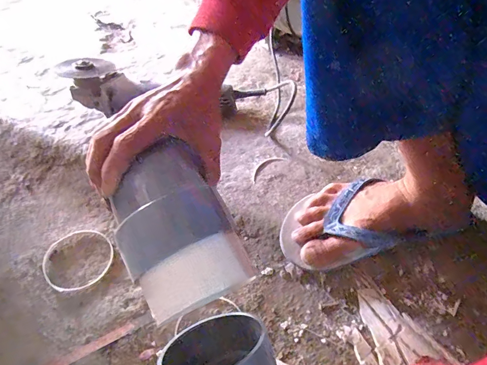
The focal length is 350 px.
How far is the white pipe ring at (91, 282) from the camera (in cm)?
47.6
